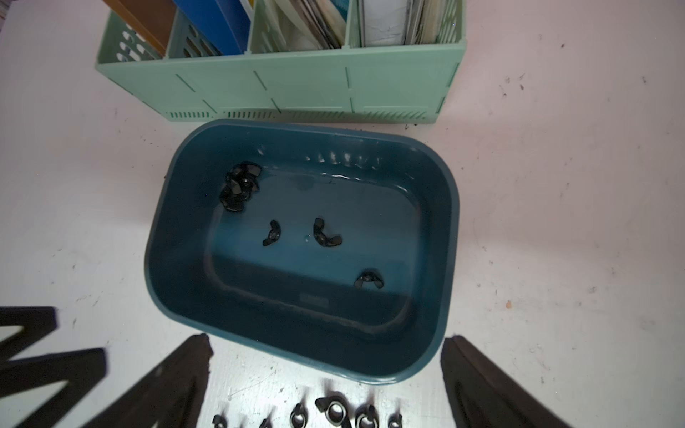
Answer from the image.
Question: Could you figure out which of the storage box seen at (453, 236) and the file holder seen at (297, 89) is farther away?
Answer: That's the file holder.

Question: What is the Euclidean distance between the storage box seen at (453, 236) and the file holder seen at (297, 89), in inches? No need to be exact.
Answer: Close to 7 in.

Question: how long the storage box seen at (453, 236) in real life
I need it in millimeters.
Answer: Best guess, 245 mm.

